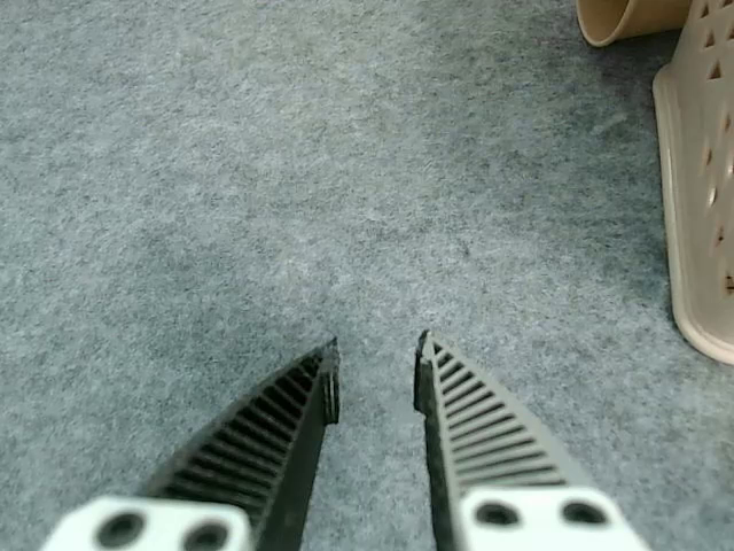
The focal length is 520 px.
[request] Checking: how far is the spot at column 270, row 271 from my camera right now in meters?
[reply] 0.22
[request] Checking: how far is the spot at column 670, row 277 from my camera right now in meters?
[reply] 0.18
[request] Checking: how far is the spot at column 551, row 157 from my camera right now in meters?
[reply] 0.22
